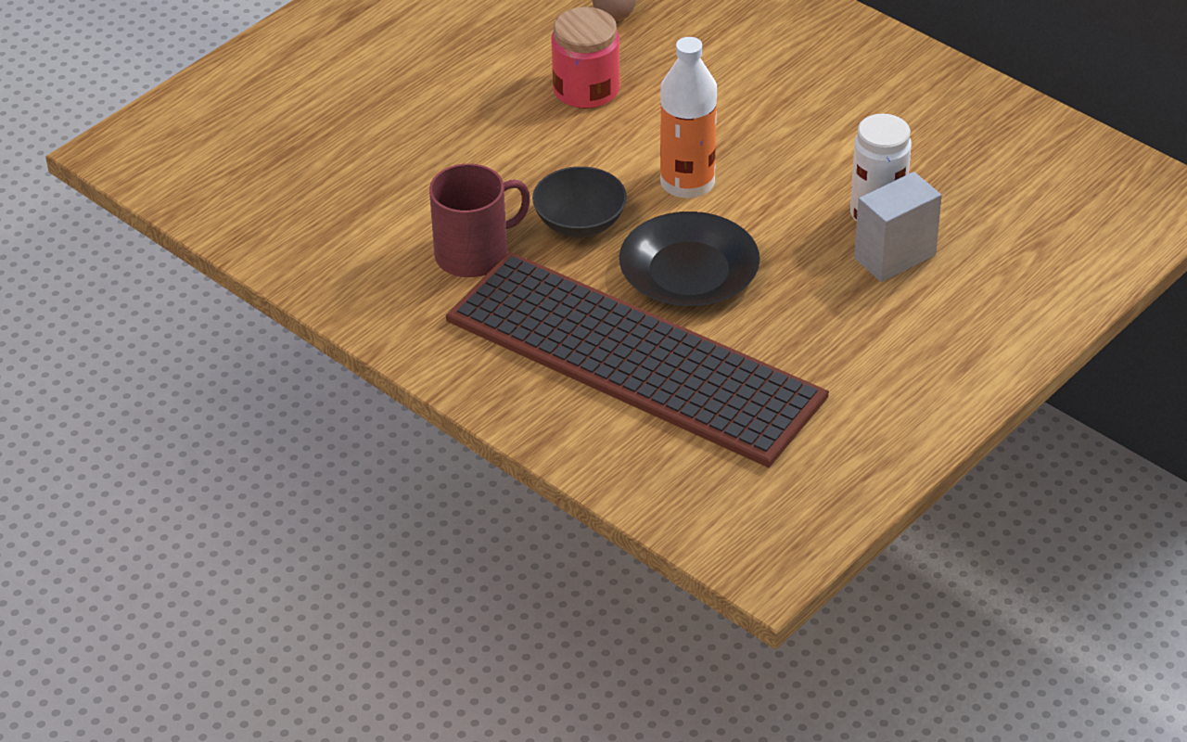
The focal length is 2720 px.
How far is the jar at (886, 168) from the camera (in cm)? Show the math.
Real size ≈ 6.4 cm
Opposite edges: (853, 166), (908, 170)
Size in the image = sqrt((908 - 853)^2 + (170 - 166)^2) = 55 px
Distance = focal length * real size / size in the image = 2720 * 6.4 / 55 = 316.5 cm
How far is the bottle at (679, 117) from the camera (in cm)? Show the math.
Real size ≈ 6.5 cm
Opposite edges: (660, 117), (715, 117)
Size in the image = 715 - 660 = 55 px
Distance = focal length * real size / size in the image = 2720 * 6.5 / 55 = 321.5 cm
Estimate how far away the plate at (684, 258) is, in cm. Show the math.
Real size ≈ 16.3 cm
Opposite edges: (619, 258), (759, 258)
Size in the image = 759 - 619 = 140 px
Distance = focal length * real size / size in the image = 2720 * 16.3 / 140 = 316.7 cm
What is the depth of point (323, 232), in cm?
325.9
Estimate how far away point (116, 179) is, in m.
3.33
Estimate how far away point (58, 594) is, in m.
3.75
